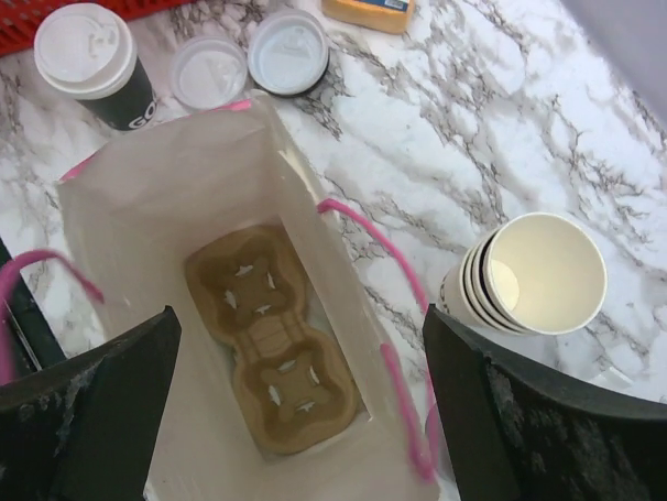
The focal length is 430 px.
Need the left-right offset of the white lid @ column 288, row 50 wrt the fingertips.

0.9 in to the left

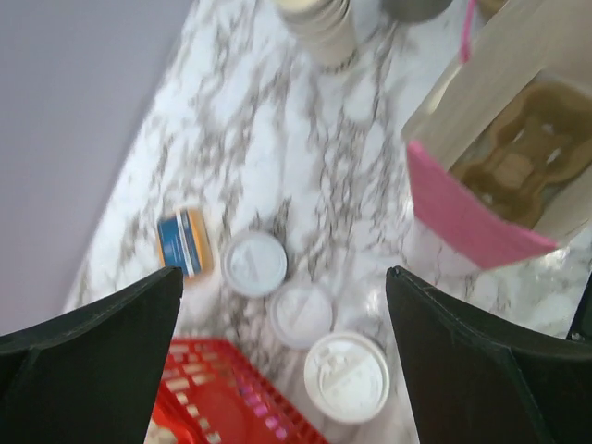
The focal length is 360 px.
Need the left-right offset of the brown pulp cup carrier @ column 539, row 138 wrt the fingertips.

11.7 in to the right

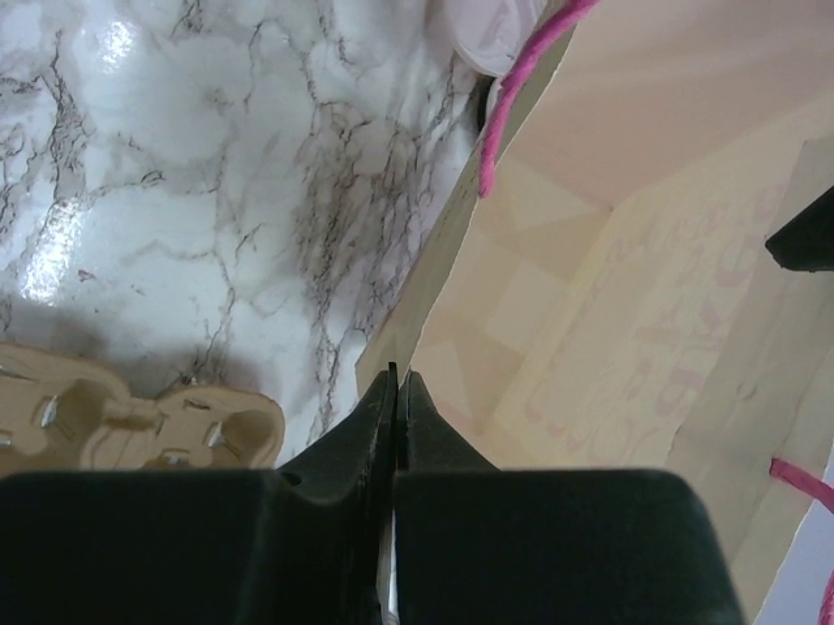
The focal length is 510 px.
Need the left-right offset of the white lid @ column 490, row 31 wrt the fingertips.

2.6 in to the right

